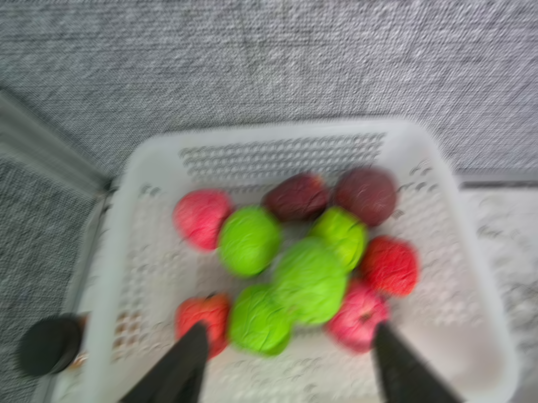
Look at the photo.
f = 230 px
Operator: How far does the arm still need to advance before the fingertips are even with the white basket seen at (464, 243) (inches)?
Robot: 4.6
